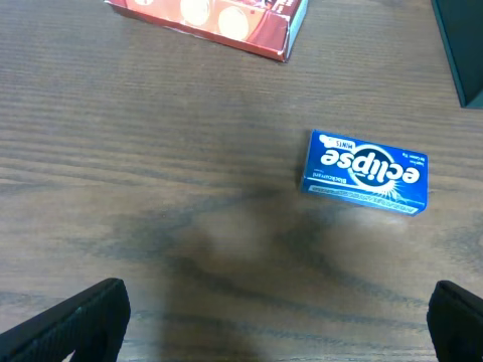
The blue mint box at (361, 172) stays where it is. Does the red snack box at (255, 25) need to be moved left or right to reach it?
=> right
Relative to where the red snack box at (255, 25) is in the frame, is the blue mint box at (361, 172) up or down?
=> down
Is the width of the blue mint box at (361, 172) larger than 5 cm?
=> nope
